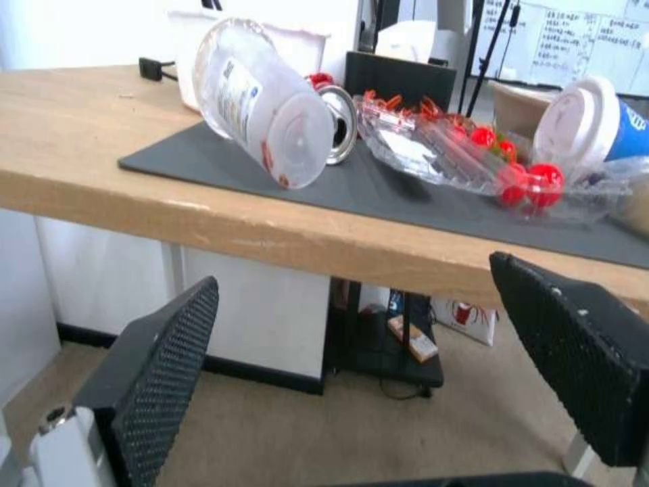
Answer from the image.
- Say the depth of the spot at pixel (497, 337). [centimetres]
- Approximately 144.2cm.
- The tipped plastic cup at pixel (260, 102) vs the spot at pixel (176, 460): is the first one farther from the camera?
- No.
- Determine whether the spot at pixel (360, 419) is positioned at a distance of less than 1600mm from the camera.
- Yes.
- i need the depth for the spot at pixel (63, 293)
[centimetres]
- 106.0cm or so.
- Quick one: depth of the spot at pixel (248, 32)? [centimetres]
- Its depth is about 28.8cm.
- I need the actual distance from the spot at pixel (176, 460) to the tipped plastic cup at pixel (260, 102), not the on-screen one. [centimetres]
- About 87.9cm, straight-line.
